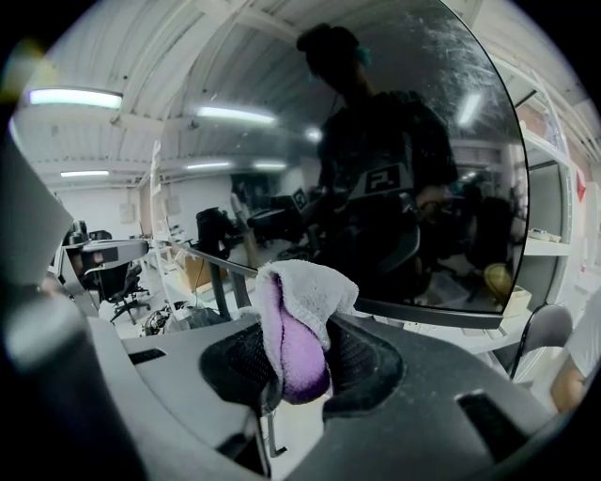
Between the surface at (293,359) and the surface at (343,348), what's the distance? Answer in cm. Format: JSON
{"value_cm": 3.0}
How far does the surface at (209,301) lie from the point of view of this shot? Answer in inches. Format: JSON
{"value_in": 30.8}
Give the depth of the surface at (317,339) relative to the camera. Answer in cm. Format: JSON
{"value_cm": 7.4}
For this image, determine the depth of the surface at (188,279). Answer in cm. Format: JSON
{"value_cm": 85.8}
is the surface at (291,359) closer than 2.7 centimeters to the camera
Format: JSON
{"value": false}
